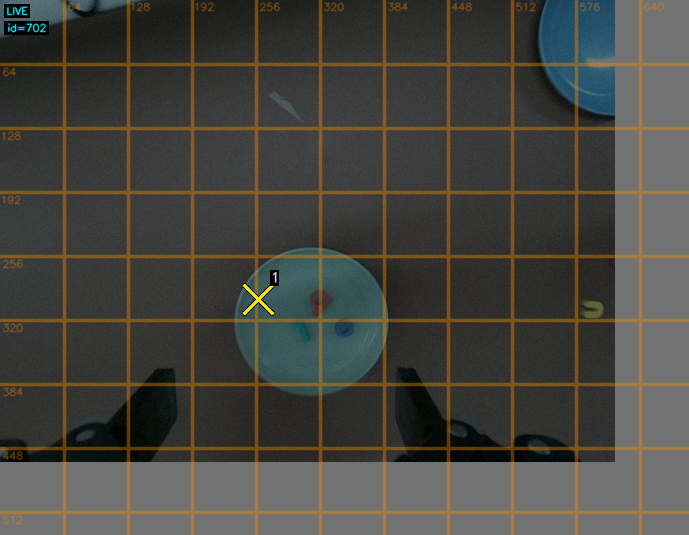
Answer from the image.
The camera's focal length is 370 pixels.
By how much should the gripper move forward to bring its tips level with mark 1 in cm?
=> Around 32.2cm
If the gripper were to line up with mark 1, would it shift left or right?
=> Left
